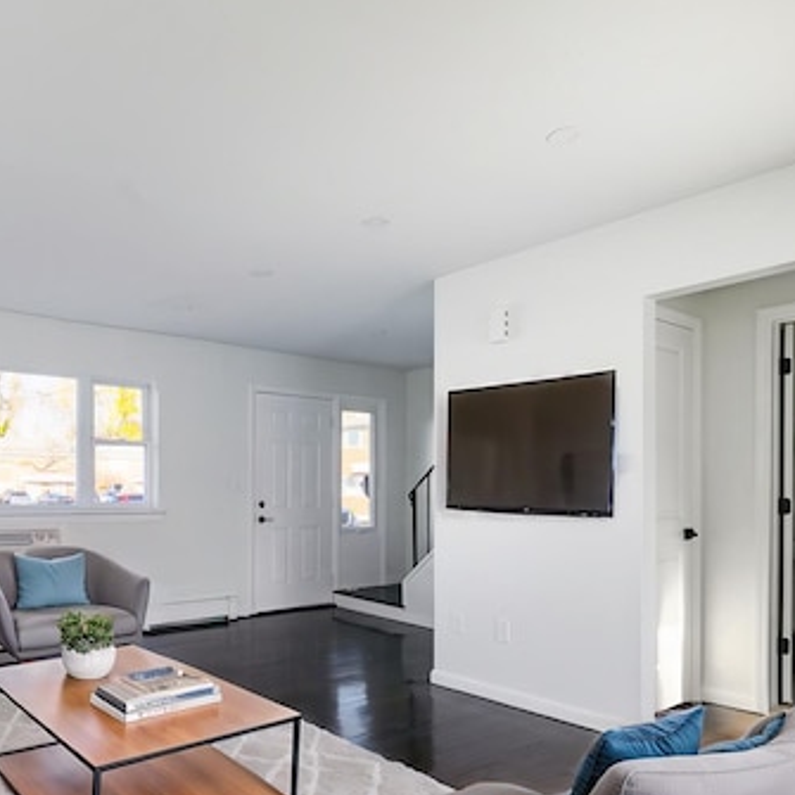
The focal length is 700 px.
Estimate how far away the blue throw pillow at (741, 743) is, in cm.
149.6
